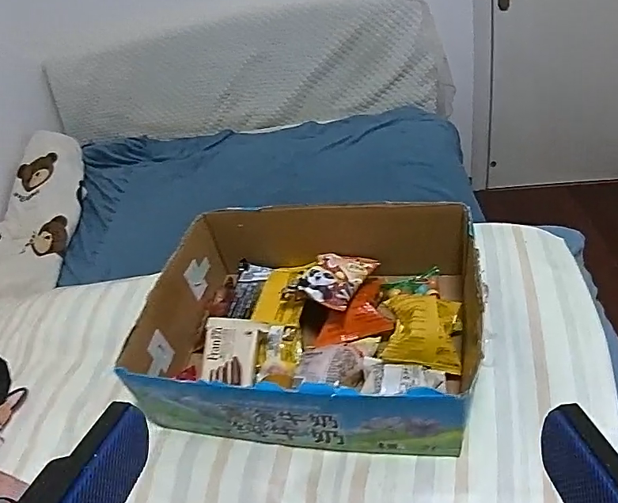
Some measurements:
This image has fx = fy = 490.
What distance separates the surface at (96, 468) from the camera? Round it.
0.1 m

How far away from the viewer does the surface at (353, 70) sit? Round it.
1.7 m

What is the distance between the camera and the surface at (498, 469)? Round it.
0.4 m

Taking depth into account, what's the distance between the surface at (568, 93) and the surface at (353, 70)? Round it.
0.9 m

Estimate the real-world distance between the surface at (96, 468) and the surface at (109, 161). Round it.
1.9 m

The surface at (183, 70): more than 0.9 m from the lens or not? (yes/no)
Yes

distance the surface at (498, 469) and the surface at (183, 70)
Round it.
1.7 m

